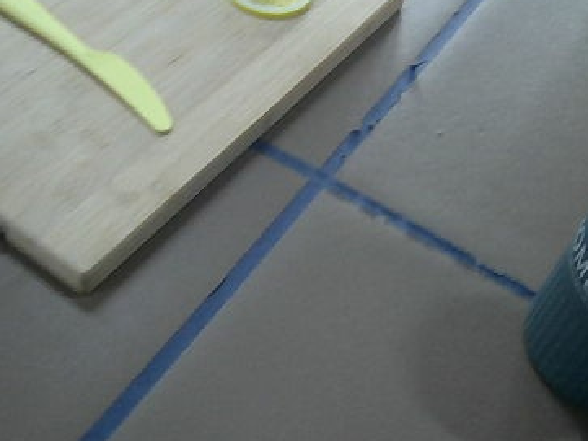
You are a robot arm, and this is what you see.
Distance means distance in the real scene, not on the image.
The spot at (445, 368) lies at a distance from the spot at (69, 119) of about 252 mm.
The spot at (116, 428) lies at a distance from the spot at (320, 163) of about 201 mm.
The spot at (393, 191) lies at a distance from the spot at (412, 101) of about 83 mm.
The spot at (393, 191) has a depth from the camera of 452 mm.
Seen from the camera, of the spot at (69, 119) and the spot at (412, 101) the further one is the spot at (412, 101).
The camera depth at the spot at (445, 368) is 380 mm.
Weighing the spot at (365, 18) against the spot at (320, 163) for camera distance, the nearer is the spot at (320, 163).
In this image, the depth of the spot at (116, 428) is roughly 339 mm.
